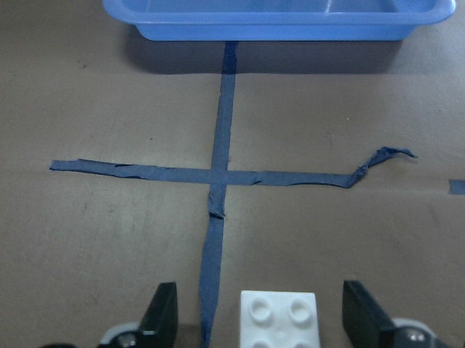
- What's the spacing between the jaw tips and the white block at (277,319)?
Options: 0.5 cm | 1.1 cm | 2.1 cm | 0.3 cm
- 2.1 cm
